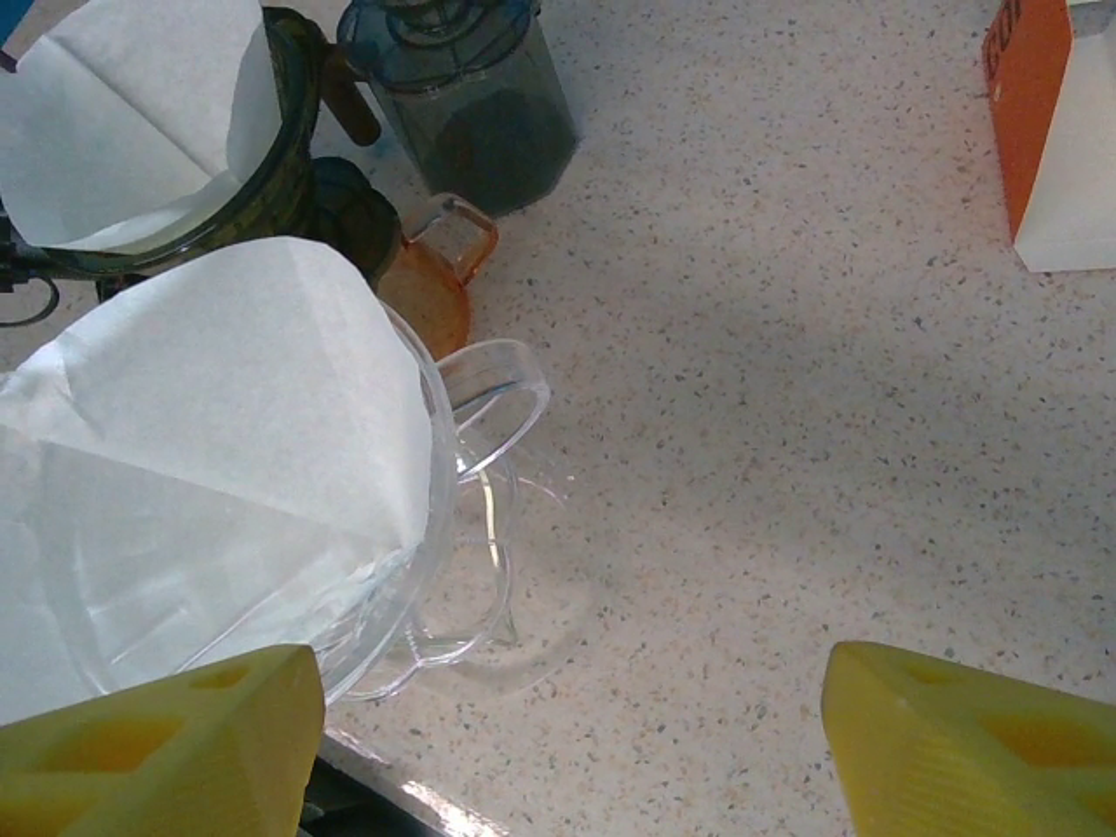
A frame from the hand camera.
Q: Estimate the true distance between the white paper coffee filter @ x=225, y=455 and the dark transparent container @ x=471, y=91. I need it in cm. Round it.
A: 22 cm
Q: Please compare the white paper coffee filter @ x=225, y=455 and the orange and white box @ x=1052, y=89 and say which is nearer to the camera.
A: The white paper coffee filter
